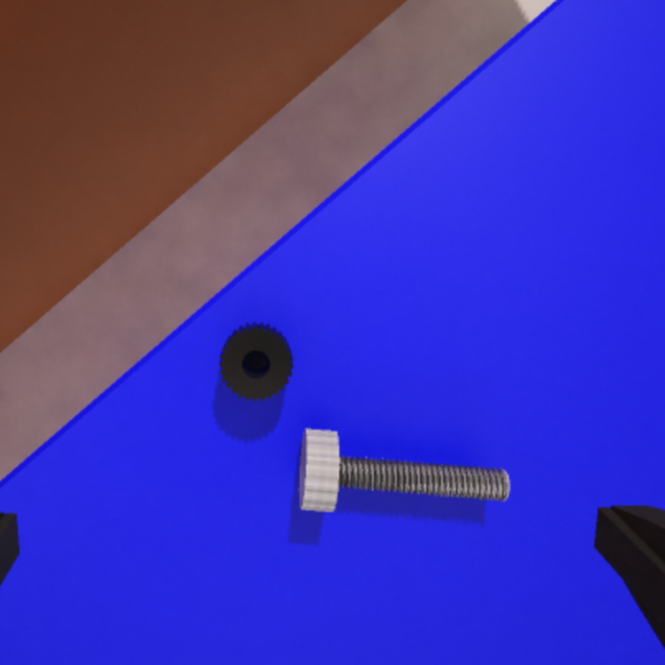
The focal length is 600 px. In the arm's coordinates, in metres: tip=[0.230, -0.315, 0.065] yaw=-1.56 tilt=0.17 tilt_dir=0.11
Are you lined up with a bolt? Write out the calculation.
Bolt: pixel (385, 474)
Spot straight below the gripper: (281, 374)
Error right in the picture ≈ 0.031 m
Error up in the picture ≈ -0.028 m
Picture right, in the arm's axes = (cos(yaw), sin(yaw)) = (cos(-1.56), sin(-1.56)) = (0.011, -1.000)
Picture up, in the arm's axes = (-sin(yaw), cos(yaw)) = (1.000, 0.011)
Move = error right × picture right + error up × picture up = 0.031 × (0.011, -1.000) + (-0.028) × (1.000, 0.011) = (-0.028, -0.031) m
Goal = tip + move = (0.230, -0.315) + (-0.028, -0.031) = (0.202, -0.346) m
Distance to move = √((-0.028)² + (-0.031)²) = 0.042 m
Lined up (within 0.02 m)? 0.042 ≥ 0.02, so no
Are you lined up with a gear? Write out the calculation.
Gear: pixel (255, 377)
Spot straight below the gripper: (281, 374)
Error right in the picture ≈ -0.009 m
Error up in the picture ≈ 0.002 m
Picture right, in the arm's axes = (cos(yaw), sin(yaw)) = (cos(-1.56), sin(-1.56)) = (0.011, -1.000)
Picture up, in the arm's axes = (-sin(yaw), cos(yaw)) = (1.000, 0.011)
Move = error right × picture right + error up × picture up = -0.009 × (0.011, -1.000) + 0.002 × (1.000, 0.011) = (0.002, 0.009) m
Goal = tip + move = (0.230, -0.315) + (0.002, 0.009) = (0.232, -0.306) m
Distance to move = √(0.002² + 0.009²) = 0.009 m
Lined up (within 0.02 m)? 0.009 < 0.02, so yes
